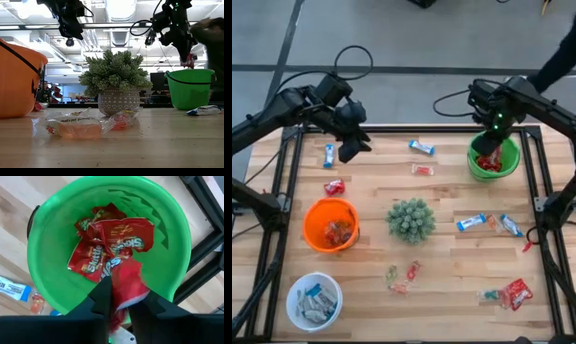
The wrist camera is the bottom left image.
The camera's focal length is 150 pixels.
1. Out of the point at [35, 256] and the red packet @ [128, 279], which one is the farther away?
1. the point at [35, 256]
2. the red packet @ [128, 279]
1
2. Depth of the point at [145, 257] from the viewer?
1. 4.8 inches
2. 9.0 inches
2
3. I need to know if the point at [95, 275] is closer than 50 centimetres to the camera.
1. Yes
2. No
1
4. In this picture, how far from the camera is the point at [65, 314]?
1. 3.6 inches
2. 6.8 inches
2
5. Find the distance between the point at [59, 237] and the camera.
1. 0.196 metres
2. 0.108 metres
1
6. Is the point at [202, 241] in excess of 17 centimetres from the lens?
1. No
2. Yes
2
